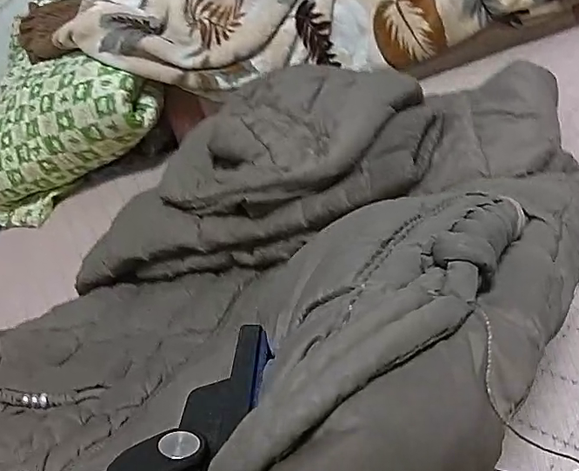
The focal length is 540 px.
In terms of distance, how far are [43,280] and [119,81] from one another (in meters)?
0.348

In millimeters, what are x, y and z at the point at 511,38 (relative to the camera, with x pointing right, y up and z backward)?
(321, 279, -685)

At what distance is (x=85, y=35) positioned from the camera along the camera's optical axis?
0.861 meters

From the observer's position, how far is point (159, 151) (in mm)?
1002

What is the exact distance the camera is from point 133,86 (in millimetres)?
848

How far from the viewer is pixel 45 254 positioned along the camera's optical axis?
836mm

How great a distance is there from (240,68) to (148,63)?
160mm

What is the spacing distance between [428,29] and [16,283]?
746mm

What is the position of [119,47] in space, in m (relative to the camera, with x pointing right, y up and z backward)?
(-0.289, 0.314, -0.832)

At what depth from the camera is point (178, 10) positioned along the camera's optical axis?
860 millimetres

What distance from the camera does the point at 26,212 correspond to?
3.340 ft

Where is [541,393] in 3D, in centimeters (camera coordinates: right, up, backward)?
(13.5, -8.7, -25.8)

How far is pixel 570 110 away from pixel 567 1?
0.273 metres

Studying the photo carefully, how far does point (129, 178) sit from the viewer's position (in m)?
0.941

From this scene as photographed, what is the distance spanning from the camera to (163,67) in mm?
828

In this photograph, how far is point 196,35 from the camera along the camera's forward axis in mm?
821
